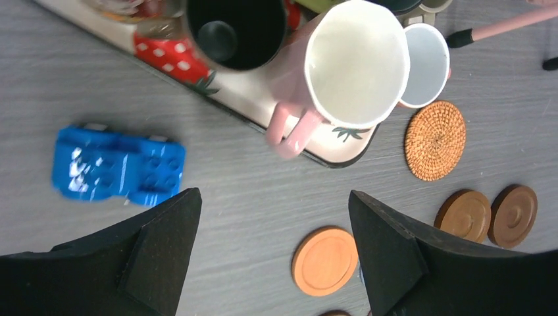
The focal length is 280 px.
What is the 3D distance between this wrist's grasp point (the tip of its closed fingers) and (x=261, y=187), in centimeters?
15.5

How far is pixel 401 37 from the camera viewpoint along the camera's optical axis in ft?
0.628

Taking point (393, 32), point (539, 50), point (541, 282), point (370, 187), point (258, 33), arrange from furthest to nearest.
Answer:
point (539, 50), point (370, 187), point (258, 33), point (393, 32), point (541, 282)

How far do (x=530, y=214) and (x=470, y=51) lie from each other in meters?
0.316

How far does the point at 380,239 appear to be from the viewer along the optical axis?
0.103m

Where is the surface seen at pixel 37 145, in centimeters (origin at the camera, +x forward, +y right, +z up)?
(22.6, -19.4, 1.0)

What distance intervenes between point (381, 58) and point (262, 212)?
192 millimetres

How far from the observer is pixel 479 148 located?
1.370ft

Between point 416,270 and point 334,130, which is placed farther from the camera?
point 334,130

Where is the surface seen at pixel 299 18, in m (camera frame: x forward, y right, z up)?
(0.274, 0.020, 0.136)

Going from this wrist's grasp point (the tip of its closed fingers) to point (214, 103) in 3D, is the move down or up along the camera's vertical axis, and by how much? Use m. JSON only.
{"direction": "up", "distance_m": 0.068}

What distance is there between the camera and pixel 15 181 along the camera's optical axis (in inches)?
8.88

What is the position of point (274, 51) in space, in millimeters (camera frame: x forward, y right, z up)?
(187, -3, 71)

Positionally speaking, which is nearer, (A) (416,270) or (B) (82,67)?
(A) (416,270)

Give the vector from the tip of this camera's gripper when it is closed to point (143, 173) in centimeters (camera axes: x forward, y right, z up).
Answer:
(8.5, -10.9, 0.6)

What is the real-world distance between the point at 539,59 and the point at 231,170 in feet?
1.616

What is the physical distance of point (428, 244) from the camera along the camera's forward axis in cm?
7.3

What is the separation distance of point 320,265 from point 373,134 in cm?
17.1

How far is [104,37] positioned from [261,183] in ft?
0.617

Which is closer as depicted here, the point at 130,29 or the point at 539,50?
the point at 130,29

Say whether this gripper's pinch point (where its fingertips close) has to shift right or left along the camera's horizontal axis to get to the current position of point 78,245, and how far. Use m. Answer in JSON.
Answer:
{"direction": "left", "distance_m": 0.049}

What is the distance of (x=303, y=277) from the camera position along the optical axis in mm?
338

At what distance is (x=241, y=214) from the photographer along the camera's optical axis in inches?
11.85

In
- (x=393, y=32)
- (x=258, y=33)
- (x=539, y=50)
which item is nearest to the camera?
(x=393, y=32)

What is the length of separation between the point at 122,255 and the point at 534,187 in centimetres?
63.8

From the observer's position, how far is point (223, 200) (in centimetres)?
29.1

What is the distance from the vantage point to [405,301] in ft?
0.270
